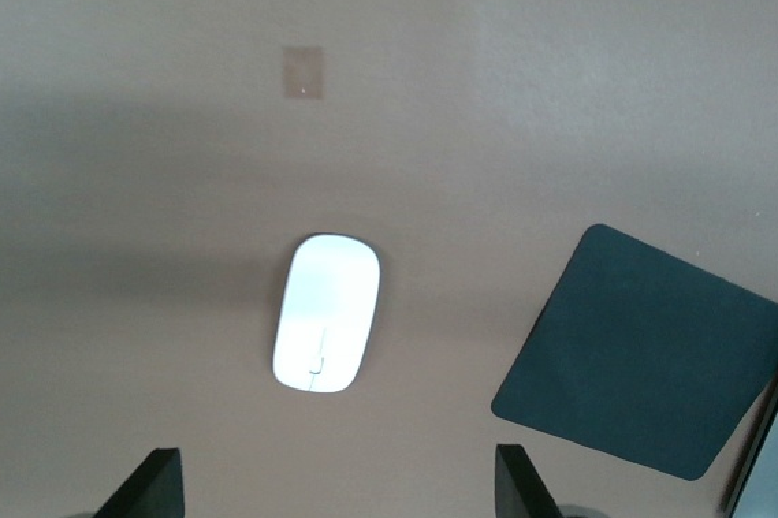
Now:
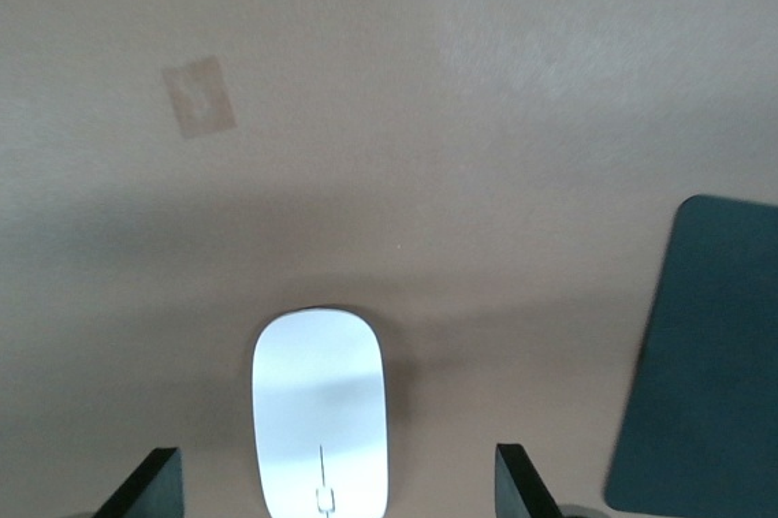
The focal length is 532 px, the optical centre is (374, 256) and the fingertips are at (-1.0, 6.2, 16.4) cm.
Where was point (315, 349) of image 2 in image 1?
[339, 261]
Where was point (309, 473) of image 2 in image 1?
[311, 343]
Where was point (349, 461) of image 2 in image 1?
[340, 340]
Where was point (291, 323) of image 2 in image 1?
[327, 241]
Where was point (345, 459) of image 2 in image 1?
[338, 339]
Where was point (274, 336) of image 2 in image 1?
[312, 246]
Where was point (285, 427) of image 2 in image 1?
[306, 304]
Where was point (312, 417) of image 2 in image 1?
[325, 303]
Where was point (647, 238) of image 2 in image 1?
[562, 244]
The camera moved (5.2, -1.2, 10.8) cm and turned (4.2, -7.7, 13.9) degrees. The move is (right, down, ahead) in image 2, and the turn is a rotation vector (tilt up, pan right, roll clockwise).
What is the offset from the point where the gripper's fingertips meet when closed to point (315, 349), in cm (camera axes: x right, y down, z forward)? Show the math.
Same point in image 1: (339, 261)
Lens distortion: small
Corrected for the turn = (339, 261) rotated by (-4.2, 7.7, -13.9) degrees = (417, 299)
Shift in x = 417 − 315 = 102 px
Pixels from centre = 417 − 374 = 43 px
Depth = (focal length × move right − pixels from centre × move ahead) ÷ shift = (532 × 5.2 − 43 × 10.8) ÷ 102 = (2766.4 − 464.4) ÷ 102 = 2302 ÷ 102 = 22.6 cm
Right of the camera = (x − centre x) × depth ÷ focal length = (315 − 374) × 22.6 ÷ 532 = -2.5 cm
Down from the camera = (y − centre y) × depth ÷ focal length = (349 − 256) × 22.6 ÷ 532 = 4.0 cm
Offset = (right, down, depth) − fingertips = (-2.5, 4.0, 22.6) − (-1.0, 6.2, 16.4) = (-1.5, -2.2, 6.2) cm
Between the fingers? no
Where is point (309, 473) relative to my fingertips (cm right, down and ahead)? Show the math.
Same point in image 1: (311, 343)
Lens distortion: small
Corrected for the turn = (311, 343) rotated by (-4.2, 7.7, -13.9) degrees = (409, 387)
Shift in x = 409 − 309 = 100 px
Pixels from centre = 409 − 374 = 35 px
Depth = (focal length × move right − pixels from centre × move ahead) ÷ shift = (532 × 5.2 − 35 × 10.8) ÷ 100 = (2766.4 − 378) ÷ 100 = 2388.4 ÷ 100 = 23.9 cm
Right of the camera = (x − centre x) × depth ÷ focal length = (309 − 374) × 23.9 ÷ 532 = -2.9 cm
Down from the camera = (y − centre y) × depth ÷ focal length = (473 − 256) × 23.9 ÷ 532 = 9.7 cm
Offset = (right, down, depth) − fingertips = (-2.9, 9.7, 23.9) − (-1.0, 6.2, 16.4) = (-1.9, 3.5, 7.5) cm
Between the fingers? no
